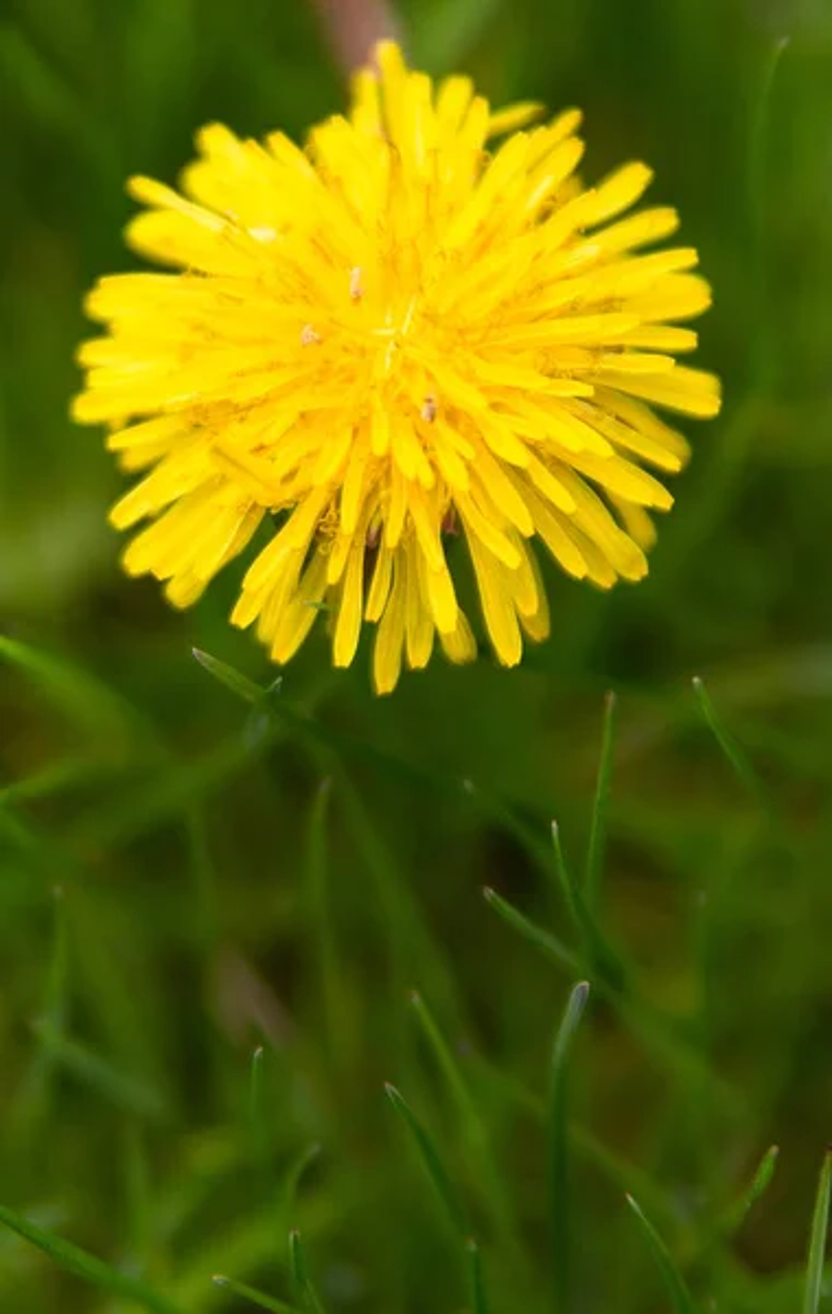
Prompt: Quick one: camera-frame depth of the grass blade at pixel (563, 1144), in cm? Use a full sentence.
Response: Looking through the camera, the grass blade at pixel (563, 1144) is about 14.8 cm away.

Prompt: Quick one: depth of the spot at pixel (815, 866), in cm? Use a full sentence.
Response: Looking through the camera, the spot at pixel (815, 866) is about 17.7 cm away.

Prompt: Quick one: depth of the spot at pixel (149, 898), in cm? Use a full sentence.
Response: Looking through the camera, the spot at pixel (149, 898) is about 18.8 cm away.

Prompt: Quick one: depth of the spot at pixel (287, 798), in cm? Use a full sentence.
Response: Looking through the camera, the spot at pixel (287, 798) is about 19.5 cm away.

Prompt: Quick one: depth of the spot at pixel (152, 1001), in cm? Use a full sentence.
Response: Looking through the camera, the spot at pixel (152, 1001) is about 18.5 cm away.

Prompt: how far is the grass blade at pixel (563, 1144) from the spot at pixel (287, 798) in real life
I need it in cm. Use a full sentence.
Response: A straight line from the spot at pixel (287, 798) to the grass blade at pixel (563, 1144) would be 5.5 cm long.

